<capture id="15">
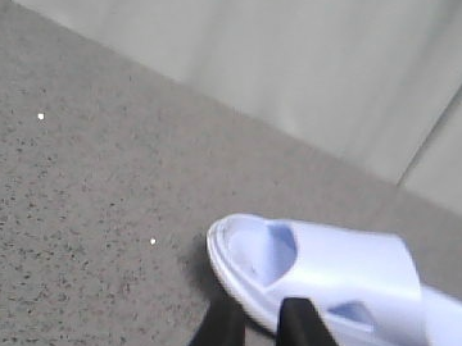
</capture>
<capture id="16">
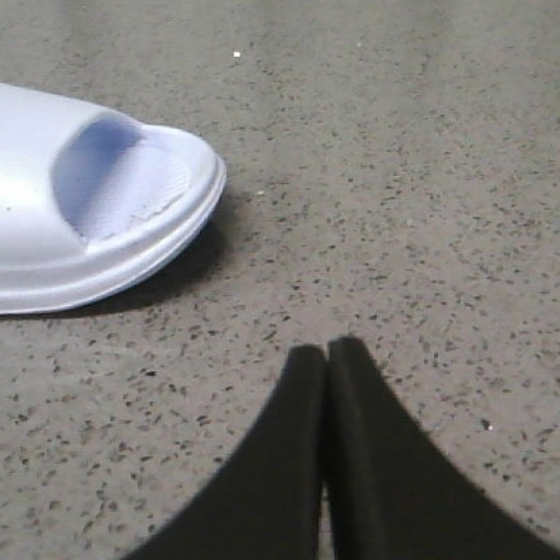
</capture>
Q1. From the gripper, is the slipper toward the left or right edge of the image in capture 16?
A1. left

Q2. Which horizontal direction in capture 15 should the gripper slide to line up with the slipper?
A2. right

